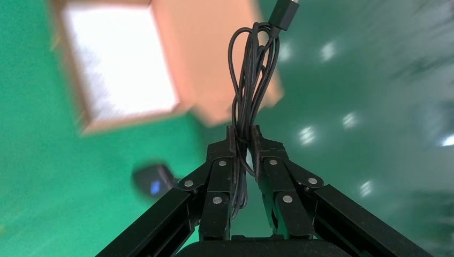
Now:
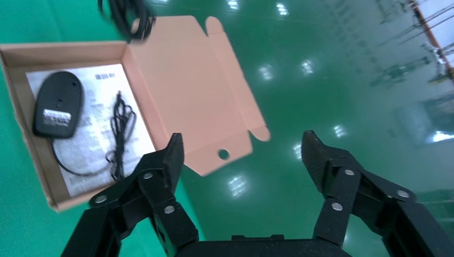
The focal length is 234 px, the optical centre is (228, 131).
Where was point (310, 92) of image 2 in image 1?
[329, 75]
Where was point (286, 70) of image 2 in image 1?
[308, 49]
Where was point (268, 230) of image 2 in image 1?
hidden
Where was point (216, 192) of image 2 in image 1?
hidden
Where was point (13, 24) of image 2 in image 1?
out of view
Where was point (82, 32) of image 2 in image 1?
out of view
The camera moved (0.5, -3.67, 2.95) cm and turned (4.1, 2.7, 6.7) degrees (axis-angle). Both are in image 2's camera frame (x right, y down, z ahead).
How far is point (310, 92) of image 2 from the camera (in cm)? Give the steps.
Same point in image 1: (329, 75)
Lens distortion: small
Corrected for the turn = (329, 75) rotated by (-4.1, -2.7, -6.7) degrees = (309, 83)
Parallax in y = 83 − 92 = -9 px, too small to triangulate
Depth ≈ 68.9 cm
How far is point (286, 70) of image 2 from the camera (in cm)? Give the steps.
Same point in image 1: (308, 49)
Lens distortion: small
Corrected for the turn = (308, 49) rotated by (-4.1, -2.7, -6.7) degrees = (285, 61)
Parallax in y = 61 − 70 = -9 px, too small to triangulate
Depth ≈ 66.2 cm
